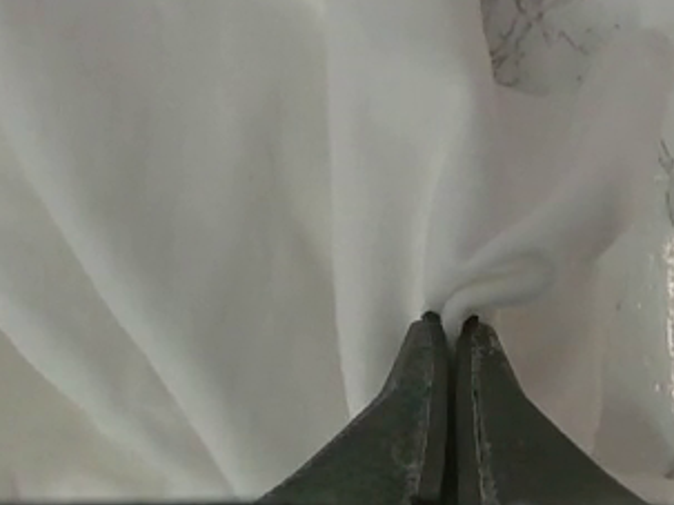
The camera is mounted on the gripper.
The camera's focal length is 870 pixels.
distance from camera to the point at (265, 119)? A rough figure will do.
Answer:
8 inches
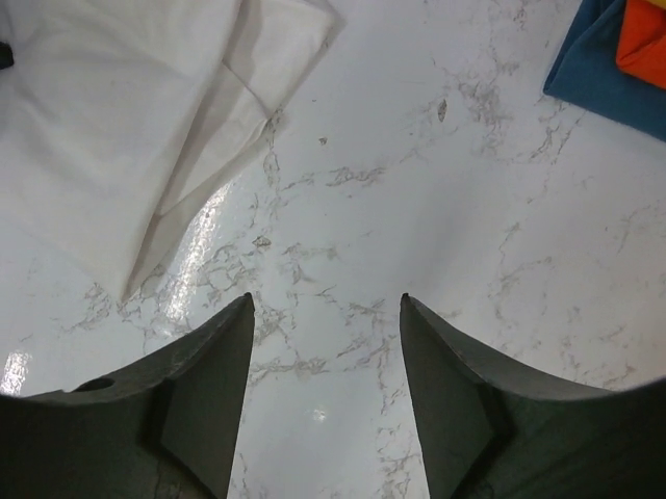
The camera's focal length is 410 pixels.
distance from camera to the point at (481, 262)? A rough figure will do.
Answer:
11 inches
